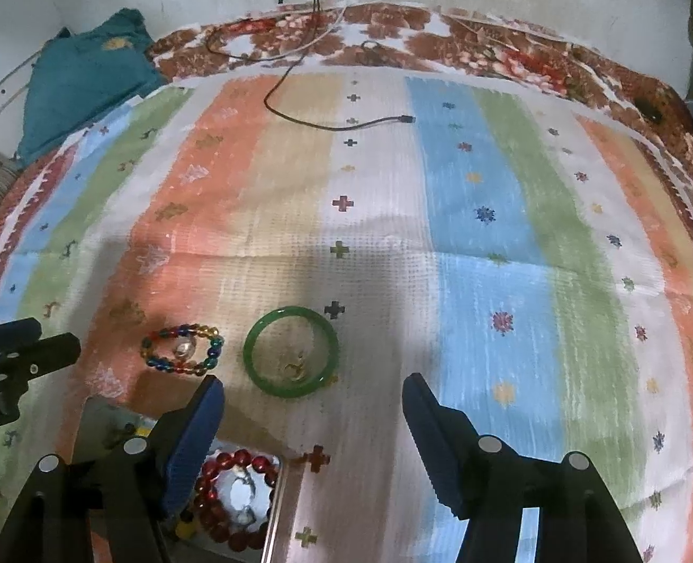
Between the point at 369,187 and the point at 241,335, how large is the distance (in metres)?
0.191

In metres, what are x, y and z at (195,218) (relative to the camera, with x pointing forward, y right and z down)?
(0.310, -0.156, -0.068)

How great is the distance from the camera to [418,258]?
10.62 inches

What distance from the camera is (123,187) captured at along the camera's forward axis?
0.347 m

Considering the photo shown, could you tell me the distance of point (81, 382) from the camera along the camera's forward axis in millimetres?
207

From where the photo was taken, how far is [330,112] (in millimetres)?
407

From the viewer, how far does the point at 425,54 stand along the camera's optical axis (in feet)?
1.739

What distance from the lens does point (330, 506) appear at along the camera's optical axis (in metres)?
0.175

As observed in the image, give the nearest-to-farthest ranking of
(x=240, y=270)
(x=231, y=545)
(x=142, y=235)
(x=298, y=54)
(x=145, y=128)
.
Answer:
(x=231, y=545)
(x=240, y=270)
(x=142, y=235)
(x=145, y=128)
(x=298, y=54)

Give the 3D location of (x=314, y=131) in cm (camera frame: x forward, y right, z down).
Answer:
(38.3, -3.8, -19.2)

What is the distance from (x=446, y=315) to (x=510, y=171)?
0.724ft

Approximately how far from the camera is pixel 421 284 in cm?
25.8

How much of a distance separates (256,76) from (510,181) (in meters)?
0.455

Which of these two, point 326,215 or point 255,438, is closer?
point 255,438

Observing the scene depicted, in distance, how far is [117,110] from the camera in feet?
1.552

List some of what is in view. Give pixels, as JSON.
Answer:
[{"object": "box", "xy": [275, 543]}, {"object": "bangle", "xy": [290, 357]}, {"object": "red bead bracelet", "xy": [234, 500]}]

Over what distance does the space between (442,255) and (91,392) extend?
12.93 inches

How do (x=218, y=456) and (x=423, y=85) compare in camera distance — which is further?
(x=423, y=85)
